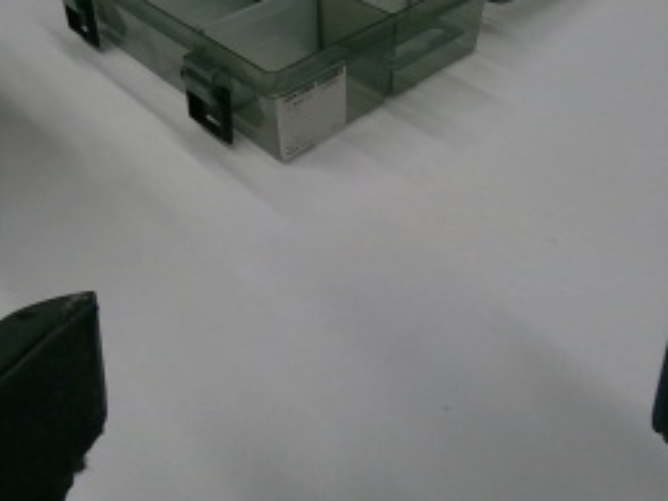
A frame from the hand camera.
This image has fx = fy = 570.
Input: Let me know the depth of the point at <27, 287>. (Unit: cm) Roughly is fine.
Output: Approximately 20 cm.
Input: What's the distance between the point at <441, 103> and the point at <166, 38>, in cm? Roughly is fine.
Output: About 12 cm.
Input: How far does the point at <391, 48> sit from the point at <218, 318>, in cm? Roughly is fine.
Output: Roughly 13 cm.
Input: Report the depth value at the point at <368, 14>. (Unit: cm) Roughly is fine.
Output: Approximately 24 cm.
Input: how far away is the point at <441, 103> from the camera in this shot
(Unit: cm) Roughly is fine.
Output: Estimated at 26 cm.
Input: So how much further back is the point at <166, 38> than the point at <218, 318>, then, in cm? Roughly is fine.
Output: Close to 6 cm.
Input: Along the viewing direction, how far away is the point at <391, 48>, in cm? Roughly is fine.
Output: Around 24 cm.
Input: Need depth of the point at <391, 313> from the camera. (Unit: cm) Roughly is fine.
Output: 19 cm from the camera.
